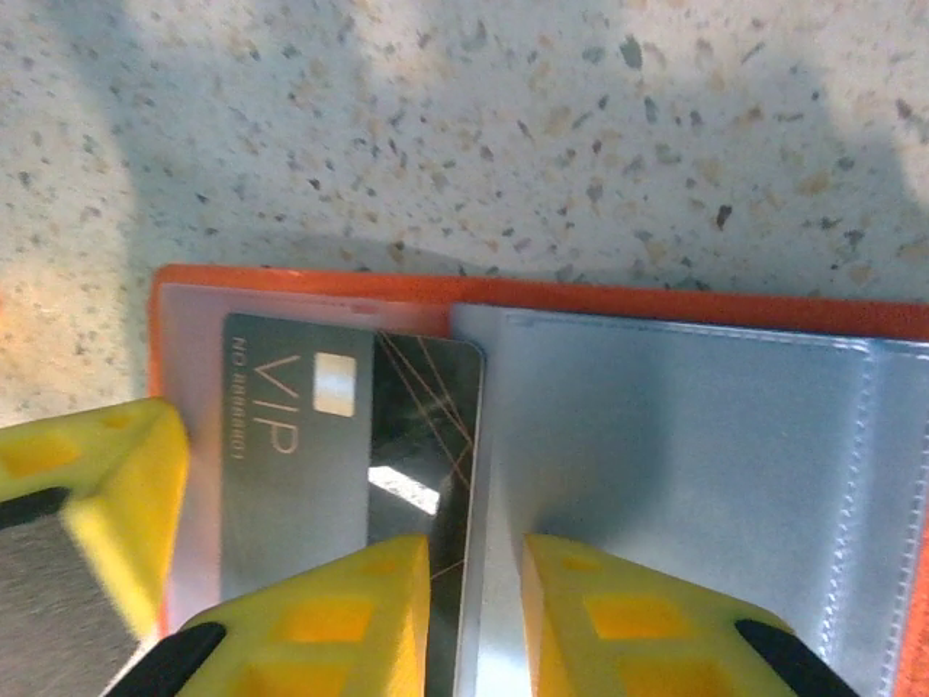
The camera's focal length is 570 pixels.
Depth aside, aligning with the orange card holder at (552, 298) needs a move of 13 mm right and 38 mm up.
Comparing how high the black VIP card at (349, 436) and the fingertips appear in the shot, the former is higher.
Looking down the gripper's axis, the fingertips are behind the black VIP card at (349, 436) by 19 mm.
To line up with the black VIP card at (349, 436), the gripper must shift left.
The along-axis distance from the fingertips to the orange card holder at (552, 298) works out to 23 mm.
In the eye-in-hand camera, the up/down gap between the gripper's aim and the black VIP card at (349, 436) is 12 mm up.
